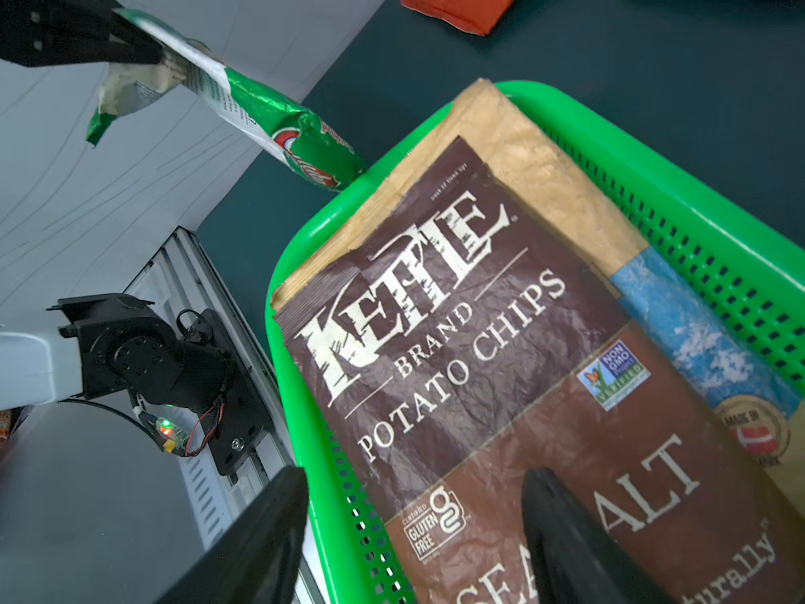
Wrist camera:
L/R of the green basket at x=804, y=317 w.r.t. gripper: right
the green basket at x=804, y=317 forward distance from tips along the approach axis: 6.7 cm
